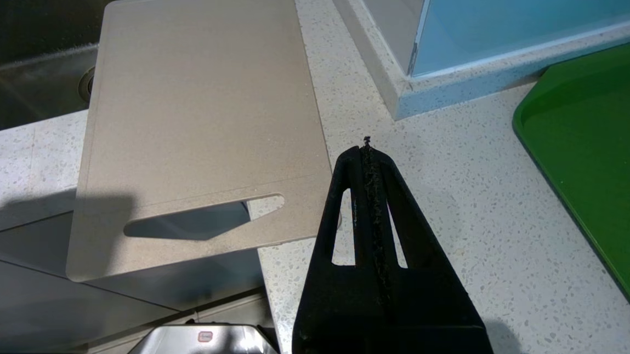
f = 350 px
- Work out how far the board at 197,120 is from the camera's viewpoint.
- around 39.1 centimeters
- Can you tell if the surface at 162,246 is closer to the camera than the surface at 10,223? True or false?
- true
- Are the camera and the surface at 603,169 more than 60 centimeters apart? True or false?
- false
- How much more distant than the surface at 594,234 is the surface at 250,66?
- around 12.5 centimeters
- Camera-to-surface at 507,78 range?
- around 36.7 centimeters
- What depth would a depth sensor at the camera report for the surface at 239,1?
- around 47.2 centimeters
